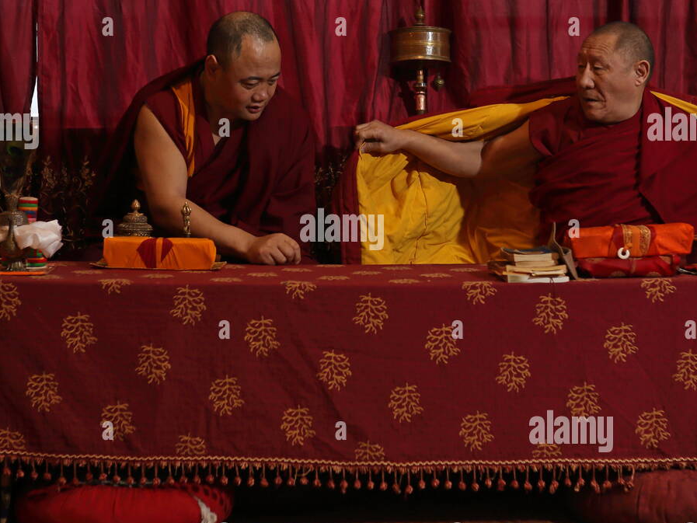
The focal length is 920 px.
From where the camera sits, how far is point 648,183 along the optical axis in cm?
311

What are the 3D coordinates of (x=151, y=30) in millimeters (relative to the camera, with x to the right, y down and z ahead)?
(-813, -954, 3798)

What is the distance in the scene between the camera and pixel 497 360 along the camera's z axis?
8.21ft

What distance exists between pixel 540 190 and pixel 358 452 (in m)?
1.28

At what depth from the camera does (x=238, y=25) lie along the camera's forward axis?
10.3 feet

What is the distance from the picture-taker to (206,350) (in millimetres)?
2500

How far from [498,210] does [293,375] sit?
1359mm

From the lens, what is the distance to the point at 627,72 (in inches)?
124

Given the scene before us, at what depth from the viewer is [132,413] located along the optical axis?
8.20ft

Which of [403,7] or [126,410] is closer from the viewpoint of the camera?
[126,410]

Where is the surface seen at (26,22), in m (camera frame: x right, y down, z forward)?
(-1.32, -0.98, 3.76)

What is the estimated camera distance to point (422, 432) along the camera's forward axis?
251cm

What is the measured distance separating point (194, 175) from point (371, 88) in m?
0.91

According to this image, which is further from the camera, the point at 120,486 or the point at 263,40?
the point at 263,40

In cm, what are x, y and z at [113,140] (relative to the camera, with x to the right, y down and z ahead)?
(-87, -45, 339)

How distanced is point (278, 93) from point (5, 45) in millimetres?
1201

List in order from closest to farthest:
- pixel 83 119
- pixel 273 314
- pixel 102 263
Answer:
pixel 273 314
pixel 102 263
pixel 83 119

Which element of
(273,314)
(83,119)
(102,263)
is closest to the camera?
(273,314)

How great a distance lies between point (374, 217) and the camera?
11.2ft

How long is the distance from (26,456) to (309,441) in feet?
2.55

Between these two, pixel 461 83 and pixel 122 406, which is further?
pixel 461 83

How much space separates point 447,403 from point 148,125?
1.50 meters

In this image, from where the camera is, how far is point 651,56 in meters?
3.18
